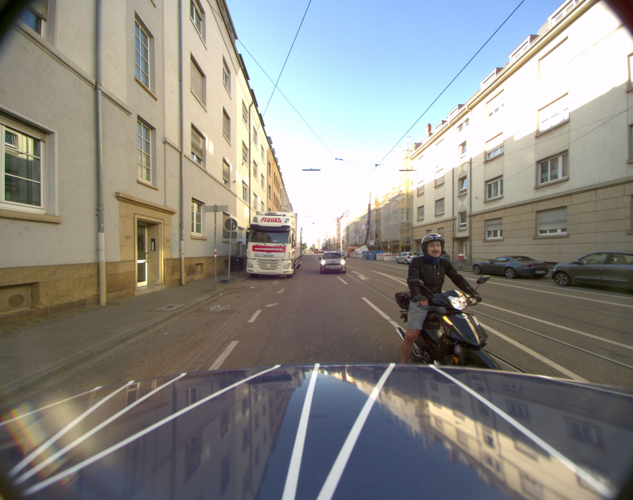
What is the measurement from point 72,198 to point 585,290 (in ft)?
56.9

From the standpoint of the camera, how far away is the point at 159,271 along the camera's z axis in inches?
310

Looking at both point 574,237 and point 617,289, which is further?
point 574,237

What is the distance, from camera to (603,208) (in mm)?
11091

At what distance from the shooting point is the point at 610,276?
8.12 meters

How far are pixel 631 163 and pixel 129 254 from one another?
67.3ft

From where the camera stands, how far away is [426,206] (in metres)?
27.6

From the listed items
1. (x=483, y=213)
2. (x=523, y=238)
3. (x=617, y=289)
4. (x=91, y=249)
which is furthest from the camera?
(x=483, y=213)

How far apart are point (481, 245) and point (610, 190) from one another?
27.7ft

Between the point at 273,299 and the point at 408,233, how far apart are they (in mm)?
28013

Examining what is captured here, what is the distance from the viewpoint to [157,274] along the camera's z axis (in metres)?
7.84

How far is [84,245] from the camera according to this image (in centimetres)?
526

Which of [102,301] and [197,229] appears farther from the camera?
[197,229]

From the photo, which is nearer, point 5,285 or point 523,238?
point 5,285

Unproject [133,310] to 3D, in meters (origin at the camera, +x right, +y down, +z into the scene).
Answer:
(-4.81, 1.52, 5.80)

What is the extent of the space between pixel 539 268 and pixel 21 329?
18.3 m

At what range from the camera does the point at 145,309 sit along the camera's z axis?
5.95 m

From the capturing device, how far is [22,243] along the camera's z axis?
4106 mm

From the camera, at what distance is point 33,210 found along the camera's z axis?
4.46 m

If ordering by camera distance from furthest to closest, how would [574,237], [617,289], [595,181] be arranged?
1. [574,237]
2. [595,181]
3. [617,289]

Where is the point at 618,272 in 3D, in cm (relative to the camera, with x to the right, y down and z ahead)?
(1064, 70, 787)

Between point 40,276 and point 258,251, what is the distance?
747 centimetres

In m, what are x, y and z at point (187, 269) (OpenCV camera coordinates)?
(-5.65, 0.72, 9.63)
